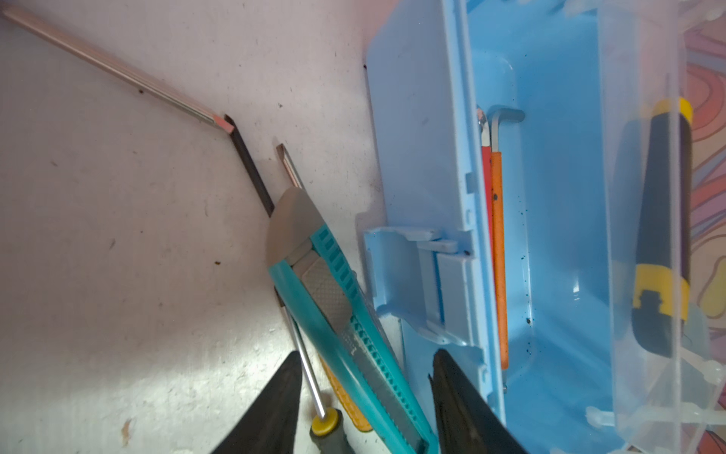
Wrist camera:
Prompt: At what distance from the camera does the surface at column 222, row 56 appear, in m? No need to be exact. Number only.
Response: 0.11

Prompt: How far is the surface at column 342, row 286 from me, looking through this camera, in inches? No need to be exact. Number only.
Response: 5

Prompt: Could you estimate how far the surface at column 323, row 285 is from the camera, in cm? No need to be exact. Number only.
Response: 11

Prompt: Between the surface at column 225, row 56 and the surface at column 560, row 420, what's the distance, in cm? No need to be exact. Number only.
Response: 29

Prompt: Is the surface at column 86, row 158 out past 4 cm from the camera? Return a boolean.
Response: true

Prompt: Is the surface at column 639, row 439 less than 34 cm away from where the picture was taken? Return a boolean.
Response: true

